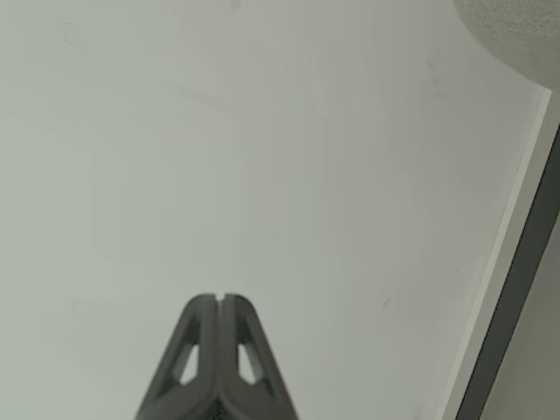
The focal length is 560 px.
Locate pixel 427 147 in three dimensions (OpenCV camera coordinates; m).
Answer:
(0.168, -0.071, 0.677)

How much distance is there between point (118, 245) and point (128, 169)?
3.75 inches

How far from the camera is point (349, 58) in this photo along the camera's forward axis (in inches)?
24.86

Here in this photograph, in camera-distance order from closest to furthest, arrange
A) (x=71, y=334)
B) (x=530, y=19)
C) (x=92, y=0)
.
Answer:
(x=530, y=19)
(x=92, y=0)
(x=71, y=334)

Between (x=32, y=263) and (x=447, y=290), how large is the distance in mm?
533

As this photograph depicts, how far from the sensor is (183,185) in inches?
25.43

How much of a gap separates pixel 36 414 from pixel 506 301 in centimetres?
66.1

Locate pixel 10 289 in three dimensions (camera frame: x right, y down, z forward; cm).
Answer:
(-33.9, 9.7, 65.3)

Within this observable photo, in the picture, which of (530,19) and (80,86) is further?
(80,86)

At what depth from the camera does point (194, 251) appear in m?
0.673

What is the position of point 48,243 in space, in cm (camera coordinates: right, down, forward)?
(-28.3, 4.0, 64.3)

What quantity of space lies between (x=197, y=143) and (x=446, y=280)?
36.8 cm

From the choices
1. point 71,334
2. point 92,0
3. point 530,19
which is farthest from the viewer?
point 71,334

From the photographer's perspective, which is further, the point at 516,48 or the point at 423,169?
the point at 423,169

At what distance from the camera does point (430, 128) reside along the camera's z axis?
0.671 meters

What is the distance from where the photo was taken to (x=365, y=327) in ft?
2.434

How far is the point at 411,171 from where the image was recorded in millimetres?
684

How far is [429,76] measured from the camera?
0.653 m

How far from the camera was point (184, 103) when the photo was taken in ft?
2.028

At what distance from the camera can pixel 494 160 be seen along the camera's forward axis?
2.281 feet

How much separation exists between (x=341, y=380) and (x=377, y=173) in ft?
0.968

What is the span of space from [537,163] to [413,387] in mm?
340
